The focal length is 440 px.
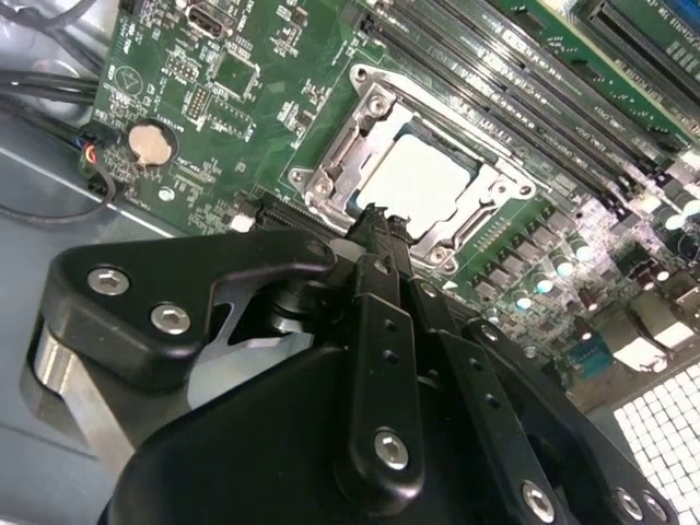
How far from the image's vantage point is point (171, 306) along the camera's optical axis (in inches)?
2.84

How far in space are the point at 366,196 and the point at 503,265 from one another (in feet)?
0.266

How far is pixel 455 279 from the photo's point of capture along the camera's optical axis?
0.239 m

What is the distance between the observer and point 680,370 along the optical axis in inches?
8.53

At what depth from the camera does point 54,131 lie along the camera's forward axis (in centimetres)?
22.0

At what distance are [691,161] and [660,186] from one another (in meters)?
0.018

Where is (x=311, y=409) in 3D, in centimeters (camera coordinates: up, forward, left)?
(-2.5, 7.1, 0.6)

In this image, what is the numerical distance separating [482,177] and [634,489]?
0.141 m

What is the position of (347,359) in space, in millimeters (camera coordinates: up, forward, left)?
(-19, 84, 0)

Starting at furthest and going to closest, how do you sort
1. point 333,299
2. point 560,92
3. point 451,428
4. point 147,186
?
1. point 147,186
2. point 560,92
3. point 333,299
4. point 451,428

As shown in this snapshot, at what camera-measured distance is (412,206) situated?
207mm

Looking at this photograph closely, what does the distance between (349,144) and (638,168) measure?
0.128 m

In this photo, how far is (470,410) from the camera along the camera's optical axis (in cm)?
7.8

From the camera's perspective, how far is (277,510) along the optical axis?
5.5 cm

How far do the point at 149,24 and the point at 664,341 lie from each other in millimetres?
282

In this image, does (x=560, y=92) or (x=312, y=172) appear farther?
(x=312, y=172)

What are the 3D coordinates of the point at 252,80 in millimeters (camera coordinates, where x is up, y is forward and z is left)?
(78, 186, 41)

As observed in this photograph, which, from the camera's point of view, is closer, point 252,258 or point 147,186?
point 252,258

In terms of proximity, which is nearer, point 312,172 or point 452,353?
point 452,353

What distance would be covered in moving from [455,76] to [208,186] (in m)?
0.127

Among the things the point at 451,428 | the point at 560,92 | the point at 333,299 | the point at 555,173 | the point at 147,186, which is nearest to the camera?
the point at 451,428

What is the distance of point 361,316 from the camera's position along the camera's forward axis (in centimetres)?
9.1

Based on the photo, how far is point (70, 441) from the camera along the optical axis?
0.447 ft
